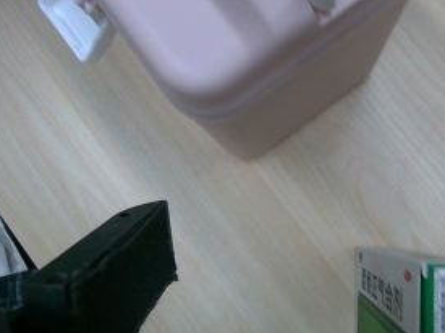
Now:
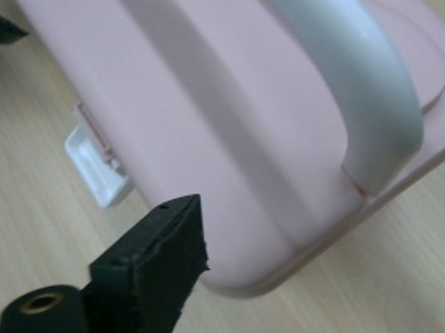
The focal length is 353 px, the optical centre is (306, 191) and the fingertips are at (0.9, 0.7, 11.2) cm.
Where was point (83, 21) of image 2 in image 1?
out of view
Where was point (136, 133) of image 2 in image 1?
out of view
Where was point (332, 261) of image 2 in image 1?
[307, 141]
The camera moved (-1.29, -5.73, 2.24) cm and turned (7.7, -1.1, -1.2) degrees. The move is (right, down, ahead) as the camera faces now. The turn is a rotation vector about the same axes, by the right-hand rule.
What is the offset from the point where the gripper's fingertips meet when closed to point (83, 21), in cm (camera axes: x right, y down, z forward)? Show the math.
Same point in image 1: out of view, so can't triangulate
Depth ≈ 15.1 cm
Right of the camera ≈ -9.7 cm
Down from the camera ≈ -7.4 cm
From the fingertips = (right, down, depth) - fingertips = (-9.7, -7.4, 15.1) - (0.9, 0.7, 11.2) = (-10.6, -8.1, 3.9) cm
If I closed now, would that point be between the fingertips? no
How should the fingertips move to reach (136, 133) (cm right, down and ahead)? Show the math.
Same point in image 1: out of view, so can't triangulate
Depth ≈ 13.8 cm
Right of the camera = (x - centre x) × depth / focal length = (136 - 306) × 13.8 / 353 = -6.6 cm
Down from the camera = (y - centre y) × depth / focal length = (133 - 191) × 13.8 / 353 = -2.3 cm
From the fingertips = (right, down, depth) - fingertips = (-6.6, -2.3, 13.8) - (0.9, 0.7, 11.2) = (-7.5, -3.0, 2.6) cm
If I closed now, would that point be between the fingertips? no
